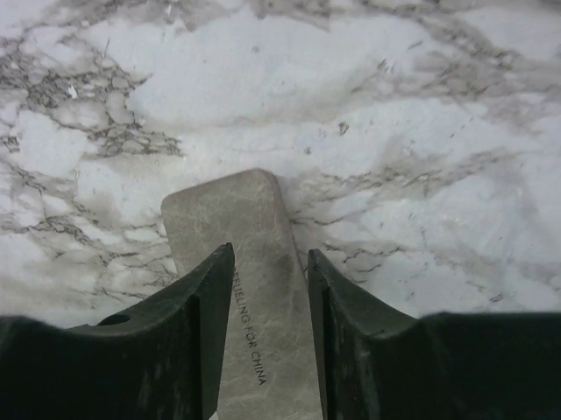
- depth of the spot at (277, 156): 22 centimetres
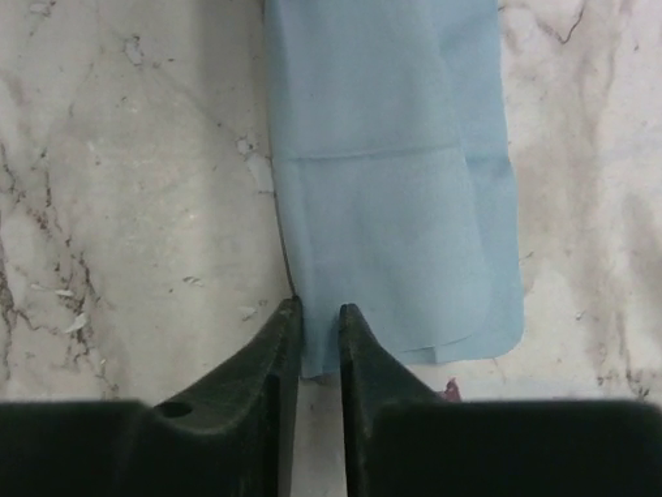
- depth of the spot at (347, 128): 15 centimetres
